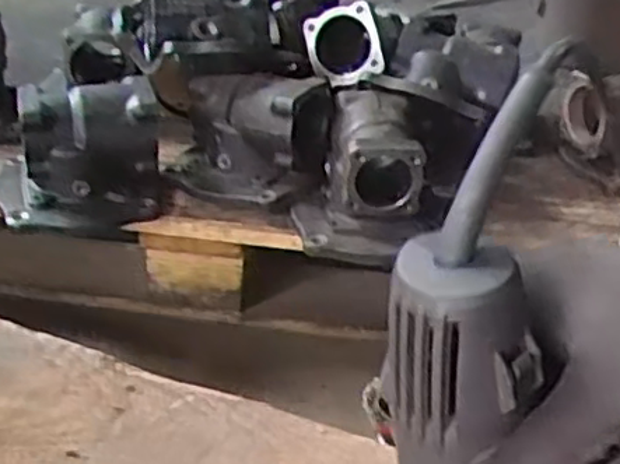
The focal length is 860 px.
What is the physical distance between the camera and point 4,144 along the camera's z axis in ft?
3.03

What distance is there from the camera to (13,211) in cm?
76.8

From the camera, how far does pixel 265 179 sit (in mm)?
829

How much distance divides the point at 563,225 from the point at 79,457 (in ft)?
1.70

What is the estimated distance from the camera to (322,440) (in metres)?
0.61

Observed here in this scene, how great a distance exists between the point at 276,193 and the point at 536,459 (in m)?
0.54

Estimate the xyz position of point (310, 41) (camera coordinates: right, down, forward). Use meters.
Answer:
(0.000, -0.199, 0.891)

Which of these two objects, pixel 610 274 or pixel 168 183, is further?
pixel 168 183

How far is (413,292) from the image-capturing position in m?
0.29

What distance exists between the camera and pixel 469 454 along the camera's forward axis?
311 millimetres

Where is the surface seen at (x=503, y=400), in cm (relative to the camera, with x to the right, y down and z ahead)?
(6.7, 5.8, 29.6)

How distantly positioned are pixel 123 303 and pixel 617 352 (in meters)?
0.66

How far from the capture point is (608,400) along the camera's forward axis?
0.30 m

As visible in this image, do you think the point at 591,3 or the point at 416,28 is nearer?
the point at 416,28

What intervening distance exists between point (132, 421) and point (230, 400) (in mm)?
72

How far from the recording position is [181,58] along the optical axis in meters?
0.81

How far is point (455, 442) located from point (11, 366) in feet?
1.46

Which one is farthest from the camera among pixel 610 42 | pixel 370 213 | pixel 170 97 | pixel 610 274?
pixel 610 42

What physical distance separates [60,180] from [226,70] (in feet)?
0.62

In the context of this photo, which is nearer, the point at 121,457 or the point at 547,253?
the point at 547,253

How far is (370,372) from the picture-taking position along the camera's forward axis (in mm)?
868

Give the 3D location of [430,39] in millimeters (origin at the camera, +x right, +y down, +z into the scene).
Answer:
(122, -195, 868)

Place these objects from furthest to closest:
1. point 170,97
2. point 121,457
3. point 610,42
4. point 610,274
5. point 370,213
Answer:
point 610,42, point 170,97, point 370,213, point 121,457, point 610,274
